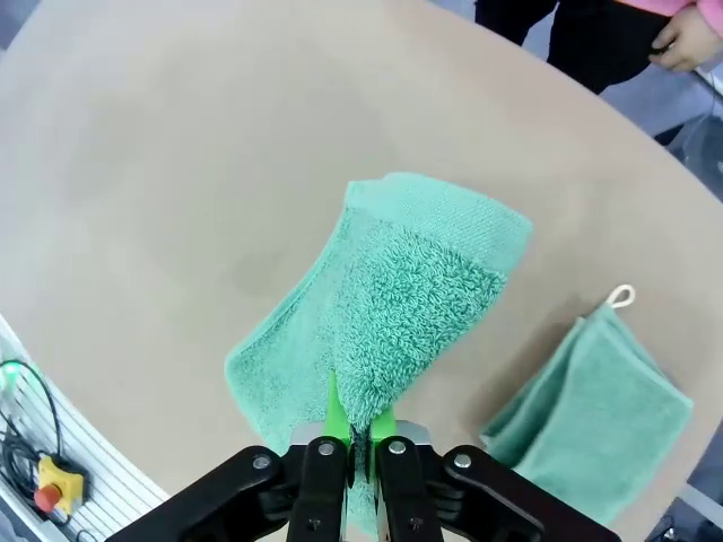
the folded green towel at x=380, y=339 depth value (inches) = 5
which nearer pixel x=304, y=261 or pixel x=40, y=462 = pixel x=304, y=261
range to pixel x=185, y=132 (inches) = 15
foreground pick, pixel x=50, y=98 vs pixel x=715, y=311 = pixel x=715, y=311
